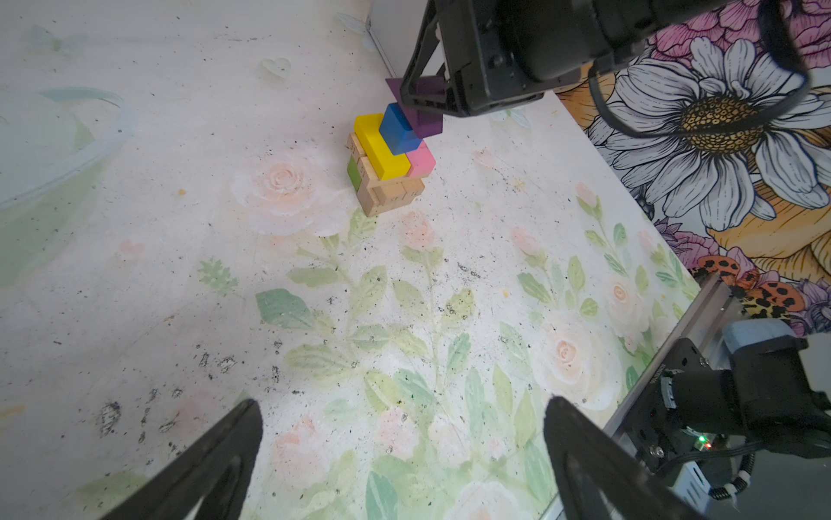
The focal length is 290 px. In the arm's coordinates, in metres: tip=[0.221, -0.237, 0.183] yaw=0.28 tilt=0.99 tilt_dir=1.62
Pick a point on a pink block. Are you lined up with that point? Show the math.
Pink block: at (422, 159)
Going straight down, the gripper lands at: (331, 417)
Offset right in the image ≈ 0.053 m
Offset up in the image ≈ 0.205 m
Image right, in the arm's axes = (cos(yaw), sin(yaw)) = (cos(0.28), sin(0.28)) = (0.961, 0.276)
Image up, in the arm's axes = (-sin(yaw), cos(yaw)) = (-0.276, 0.961)
Move = offset right × image right + offset up × image up = 0.053 × (0.961, 0.276) + 0.205 × (-0.276, 0.961) = (-0.006, 0.212) m
Target = tip + move = (0.221, -0.237) + (-0.006, 0.212) = (0.215, -0.025) m
Distance to move = √((-0.006)² + 0.212²) = 0.212 m
Lined up (within 0.02 m)? 0.212 ≥ 0.02, so no
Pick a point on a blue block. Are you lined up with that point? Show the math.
Blue block: at (398, 130)
Going straight down, the gripper lands at: (331, 417)
Offset right in the image ≈ 0.022 m
Offset up in the image ≈ 0.205 m
Image right, in the arm's axes = (cos(yaw), sin(yaw)) = (cos(0.28), sin(0.28)) = (0.961, 0.276)
Image up, in the arm's axes = (-sin(yaw), cos(yaw)) = (-0.276, 0.961)
Move = offset right × image right + offset up × image up = 0.022 × (0.961, 0.276) + 0.205 × (-0.276, 0.961) = (-0.035, 0.203) m
Target = tip + move = (0.221, -0.237) + (-0.035, 0.203) = (0.186, -0.034) m
Distance to move = √((-0.035)² + 0.203²) = 0.206 m
Lined up (within 0.02 m)? 0.206 ≥ 0.02, so no
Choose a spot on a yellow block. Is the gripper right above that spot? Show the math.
Yellow block: at (382, 151)
Going straight down, the gripper lands at: (331, 417)
Offset right in the image ≈ 0.013 m
Offset up in the image ≈ 0.202 m
Image right, in the arm's axes = (cos(yaw), sin(yaw)) = (cos(0.28), sin(0.28)) = (0.961, 0.276)
Image up, in the arm's axes = (-sin(yaw), cos(yaw)) = (-0.276, 0.961)
Move = offset right × image right + offset up × image up = 0.013 × (0.961, 0.276) + 0.202 × (-0.276, 0.961) = (-0.043, 0.198) m
Target = tip + move = (0.221, -0.237) + (-0.043, 0.198) = (0.178, -0.039) m
Distance to move = √((-0.043)² + 0.198²) = 0.203 m
Lined up (within 0.02 m)? 0.203 ≥ 0.02, so no
